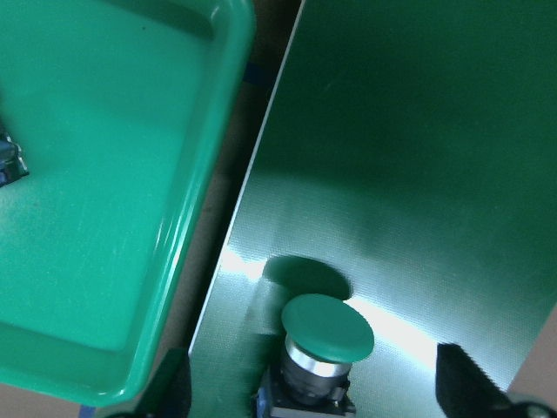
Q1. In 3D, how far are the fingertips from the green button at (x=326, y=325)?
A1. Around 1.4 cm, I'd say.

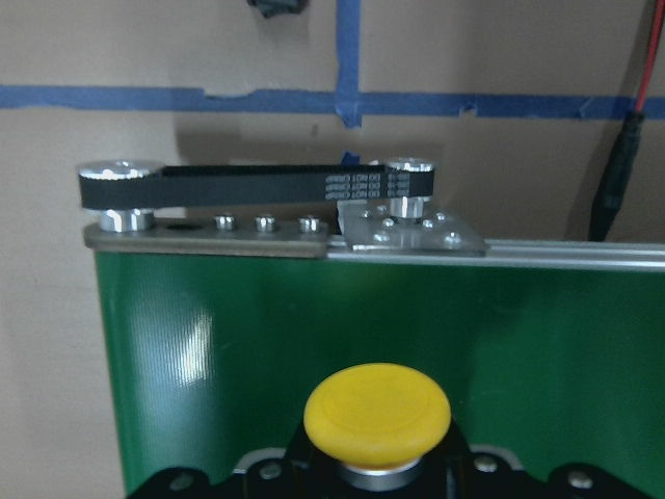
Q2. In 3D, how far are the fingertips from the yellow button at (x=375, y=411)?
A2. Around 4.0 cm, I'd say.

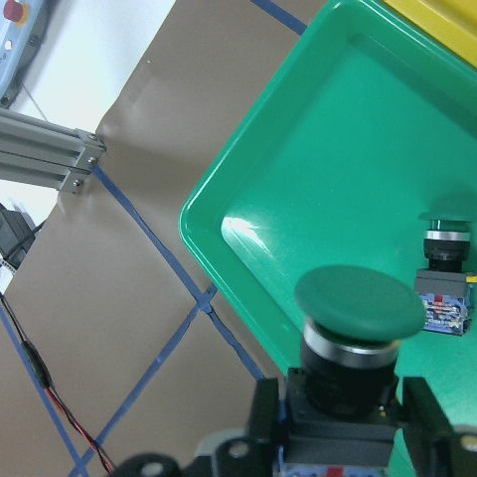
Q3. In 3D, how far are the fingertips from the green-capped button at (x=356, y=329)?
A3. Around 4.5 cm, I'd say.

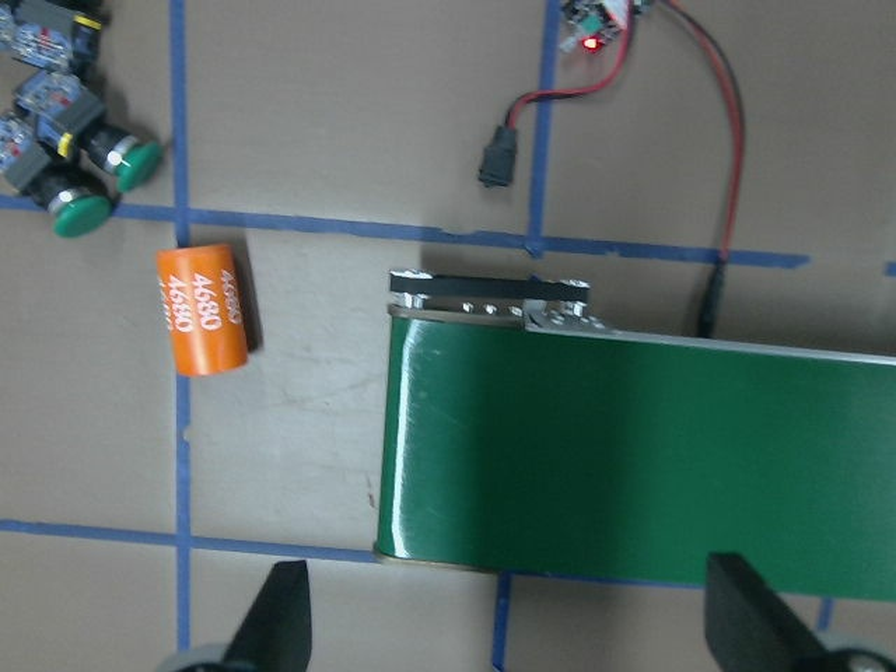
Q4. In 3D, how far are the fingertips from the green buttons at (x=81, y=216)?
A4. Around 38.8 cm, I'd say.

